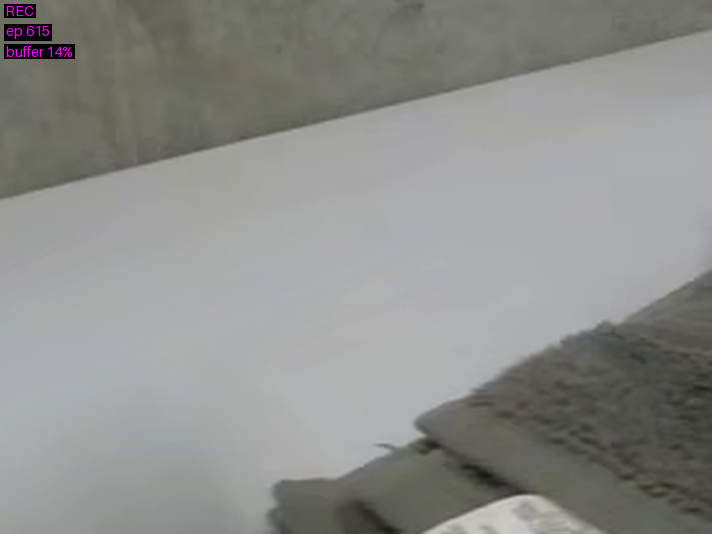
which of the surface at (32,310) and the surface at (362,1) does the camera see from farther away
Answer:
surface at (362,1)
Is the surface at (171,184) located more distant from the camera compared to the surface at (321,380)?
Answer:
yes
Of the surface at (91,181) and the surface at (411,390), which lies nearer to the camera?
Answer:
surface at (411,390)
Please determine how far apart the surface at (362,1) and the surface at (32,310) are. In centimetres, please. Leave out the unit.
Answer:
34.8
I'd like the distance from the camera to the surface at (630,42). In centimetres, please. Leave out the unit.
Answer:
80.0
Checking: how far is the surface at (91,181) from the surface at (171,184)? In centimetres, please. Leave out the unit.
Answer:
6.4
